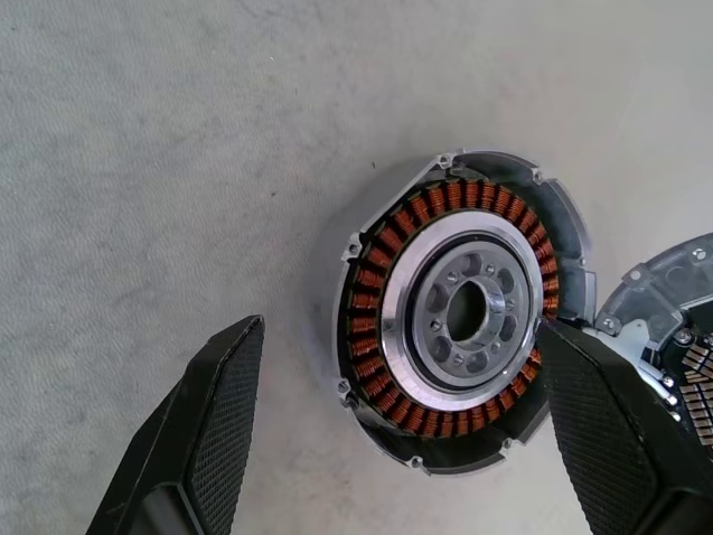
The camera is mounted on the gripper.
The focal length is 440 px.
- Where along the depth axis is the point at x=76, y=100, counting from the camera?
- Approx. 103 mm.
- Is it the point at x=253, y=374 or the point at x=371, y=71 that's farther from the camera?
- The point at x=371, y=71.
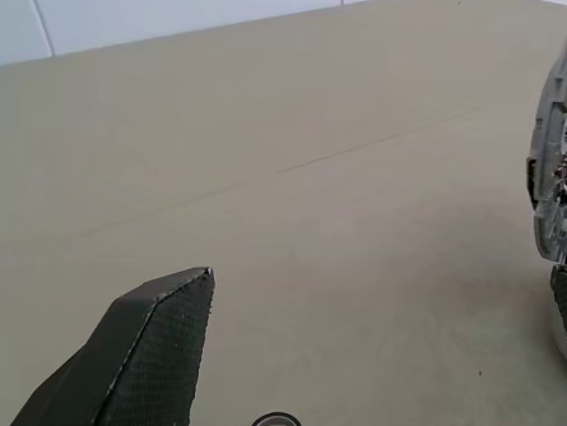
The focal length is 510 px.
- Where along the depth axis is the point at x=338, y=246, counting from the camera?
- Approx. 256 mm.
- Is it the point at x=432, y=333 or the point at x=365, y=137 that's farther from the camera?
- The point at x=365, y=137.
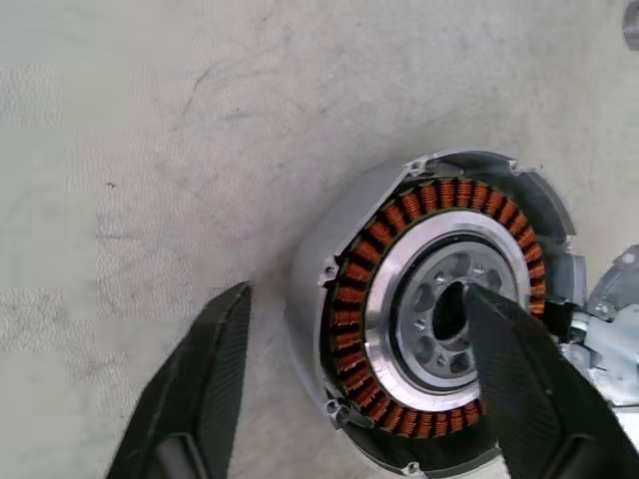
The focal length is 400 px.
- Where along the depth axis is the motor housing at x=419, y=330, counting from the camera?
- Approx. 113 mm.
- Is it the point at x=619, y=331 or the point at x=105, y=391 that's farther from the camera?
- The point at x=619, y=331.
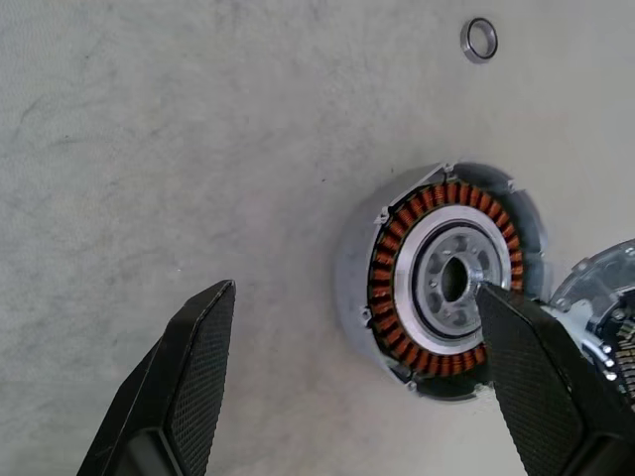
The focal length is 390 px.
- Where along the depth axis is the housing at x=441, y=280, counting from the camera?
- Approx. 158 mm.
